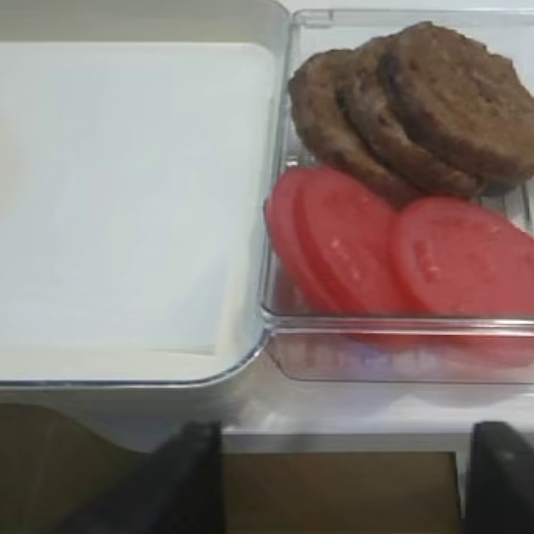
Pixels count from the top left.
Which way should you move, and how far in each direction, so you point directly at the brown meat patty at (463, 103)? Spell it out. right two inches, up one inch
